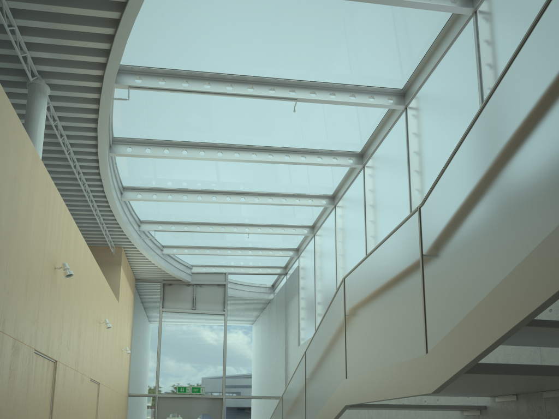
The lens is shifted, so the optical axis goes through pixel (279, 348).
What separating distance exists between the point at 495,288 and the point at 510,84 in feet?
3.23

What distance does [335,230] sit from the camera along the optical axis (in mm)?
10145

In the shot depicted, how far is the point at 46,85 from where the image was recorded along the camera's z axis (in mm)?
5497

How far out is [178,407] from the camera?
1389cm

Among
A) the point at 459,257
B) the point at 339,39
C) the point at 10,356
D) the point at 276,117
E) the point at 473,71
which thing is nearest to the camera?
the point at 459,257

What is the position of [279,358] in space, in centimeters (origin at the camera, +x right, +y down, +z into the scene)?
(-1, 33, 1470)

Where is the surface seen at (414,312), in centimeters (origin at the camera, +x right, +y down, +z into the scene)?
(90, -24, 310)

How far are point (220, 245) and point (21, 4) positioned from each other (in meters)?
8.46

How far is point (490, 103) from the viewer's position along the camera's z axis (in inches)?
93.8

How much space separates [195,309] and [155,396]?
9.59 ft

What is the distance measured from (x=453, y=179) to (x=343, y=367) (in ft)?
7.15

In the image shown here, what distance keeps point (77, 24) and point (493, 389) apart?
543 centimetres

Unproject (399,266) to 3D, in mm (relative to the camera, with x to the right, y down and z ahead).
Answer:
(870, -591, 3351)

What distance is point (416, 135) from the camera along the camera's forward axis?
6585mm

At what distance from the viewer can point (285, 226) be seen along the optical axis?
38.6ft

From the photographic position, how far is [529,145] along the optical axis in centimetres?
209

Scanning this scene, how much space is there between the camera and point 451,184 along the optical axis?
2714mm

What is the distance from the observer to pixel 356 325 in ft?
13.7

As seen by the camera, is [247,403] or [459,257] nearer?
[459,257]

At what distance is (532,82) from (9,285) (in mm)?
4377

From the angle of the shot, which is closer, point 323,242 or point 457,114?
point 457,114

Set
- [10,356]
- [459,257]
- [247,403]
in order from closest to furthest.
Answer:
[459,257] < [10,356] < [247,403]

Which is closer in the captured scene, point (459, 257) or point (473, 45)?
point (459, 257)
